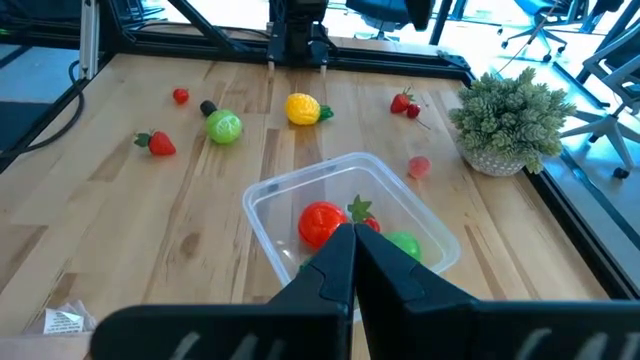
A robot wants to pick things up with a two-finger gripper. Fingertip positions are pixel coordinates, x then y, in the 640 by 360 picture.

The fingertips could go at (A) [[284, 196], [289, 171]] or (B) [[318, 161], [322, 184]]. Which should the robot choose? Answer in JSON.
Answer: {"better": "B", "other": "off_balance"}

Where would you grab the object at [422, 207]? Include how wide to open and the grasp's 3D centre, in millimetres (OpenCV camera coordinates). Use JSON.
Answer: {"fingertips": [[308, 160], [325, 188]], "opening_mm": 59, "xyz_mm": [-14, -9, 457]}

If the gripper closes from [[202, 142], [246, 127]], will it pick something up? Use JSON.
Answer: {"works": true}

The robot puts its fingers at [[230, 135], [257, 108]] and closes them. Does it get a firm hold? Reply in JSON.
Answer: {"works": false, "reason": "finger_hits_object"}

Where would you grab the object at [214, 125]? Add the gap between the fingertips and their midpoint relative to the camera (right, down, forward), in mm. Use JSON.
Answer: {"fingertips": [[199, 137], [249, 133]], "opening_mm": 72, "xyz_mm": [-152, -68, 483]}

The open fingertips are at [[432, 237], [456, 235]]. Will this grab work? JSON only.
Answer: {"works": true}

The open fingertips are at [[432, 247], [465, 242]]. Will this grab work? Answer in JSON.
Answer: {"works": true}

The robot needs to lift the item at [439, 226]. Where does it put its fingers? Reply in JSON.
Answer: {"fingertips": [[433, 240], [457, 236]]}

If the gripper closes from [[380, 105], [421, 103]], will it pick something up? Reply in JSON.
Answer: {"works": true}

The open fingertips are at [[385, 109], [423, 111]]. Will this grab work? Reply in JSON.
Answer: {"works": true}

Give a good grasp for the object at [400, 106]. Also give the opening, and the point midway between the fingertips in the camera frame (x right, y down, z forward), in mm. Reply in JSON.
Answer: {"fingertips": [[386, 103], [424, 113]], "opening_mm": 74, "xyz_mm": [149, -136, 608]}

